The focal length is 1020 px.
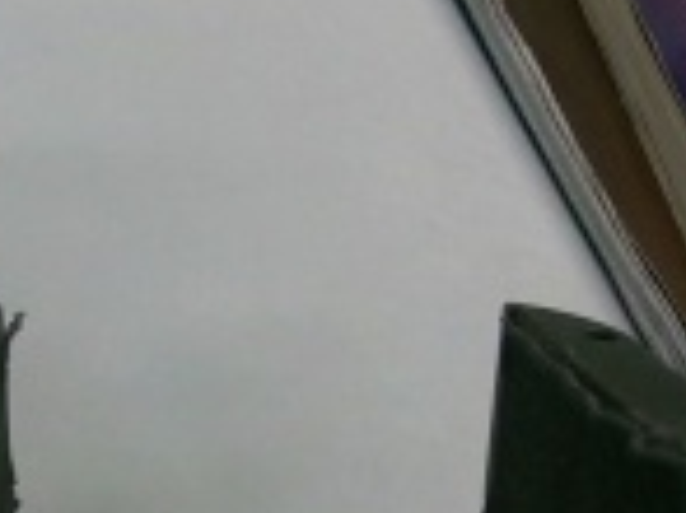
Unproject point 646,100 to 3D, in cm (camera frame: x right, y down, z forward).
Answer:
(6.7, -3.5, 24.8)

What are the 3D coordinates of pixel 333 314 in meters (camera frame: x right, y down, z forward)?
(-0.002, 0.010, 0.176)

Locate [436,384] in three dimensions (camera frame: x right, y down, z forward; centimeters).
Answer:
(1.5, 2.2, 17.9)

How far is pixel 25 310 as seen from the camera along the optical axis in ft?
0.477

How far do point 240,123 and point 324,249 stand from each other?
30 mm

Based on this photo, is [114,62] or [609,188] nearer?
[114,62]

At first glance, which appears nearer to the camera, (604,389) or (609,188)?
(604,389)

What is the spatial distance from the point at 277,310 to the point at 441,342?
3.2 cm

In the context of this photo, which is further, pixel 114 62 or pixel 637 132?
pixel 637 132

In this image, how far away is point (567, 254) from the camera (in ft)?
0.718

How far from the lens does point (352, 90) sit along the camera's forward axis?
0.216 m

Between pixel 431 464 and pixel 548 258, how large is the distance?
63 mm

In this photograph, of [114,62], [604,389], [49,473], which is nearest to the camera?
[604,389]

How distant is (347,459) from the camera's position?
160 mm

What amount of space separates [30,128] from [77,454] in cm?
6.0

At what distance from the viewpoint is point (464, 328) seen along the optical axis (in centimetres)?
19.1

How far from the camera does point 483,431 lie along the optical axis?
0.584ft

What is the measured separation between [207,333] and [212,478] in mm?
25

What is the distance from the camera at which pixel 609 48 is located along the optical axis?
259 millimetres

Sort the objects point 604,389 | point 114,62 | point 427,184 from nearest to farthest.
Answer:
point 604,389, point 114,62, point 427,184

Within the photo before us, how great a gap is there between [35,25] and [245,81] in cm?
4.2

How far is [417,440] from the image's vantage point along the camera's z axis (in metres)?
0.169

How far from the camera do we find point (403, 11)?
24.3 centimetres
